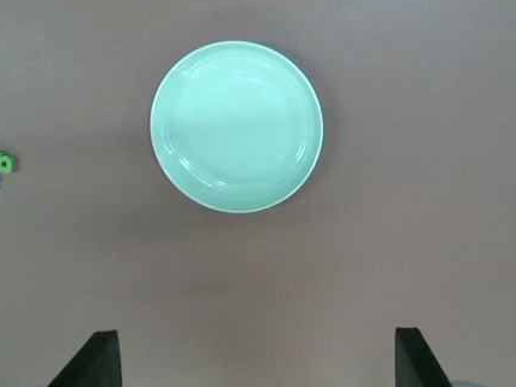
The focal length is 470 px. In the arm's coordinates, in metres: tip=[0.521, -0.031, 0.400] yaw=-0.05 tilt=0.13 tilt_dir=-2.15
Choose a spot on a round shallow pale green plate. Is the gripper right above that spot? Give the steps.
Round shallow pale green plate: pixel (235, 110)
Going straight down, the gripper lands at: (297, 141)
Offset right in the image ≈ -0.073 m
Offset up in the image ≈ 0.037 m
Image right, in the arm's axes = (cos(yaw), sin(yaw)) = (cos(-0.05), sin(-0.05)) = (0.999, -0.050)
Image up, in the arm's axes = (-sin(yaw), cos(yaw)) = (0.050, 0.999)
Move = offset right × image right + offset up × image up = -0.073 × (0.999, -0.050) + 0.037 × (0.050, 0.999) = (-0.071, 0.041) m
Target = tip + move = (0.521, -0.031) + (-0.071, 0.041) = (0.450, 0.010) m
Distance to move = √((-0.071)² + 0.041²) = 0.082 m
Lined up (within 0.02 m)? 0.082 ≥ 0.02, so no
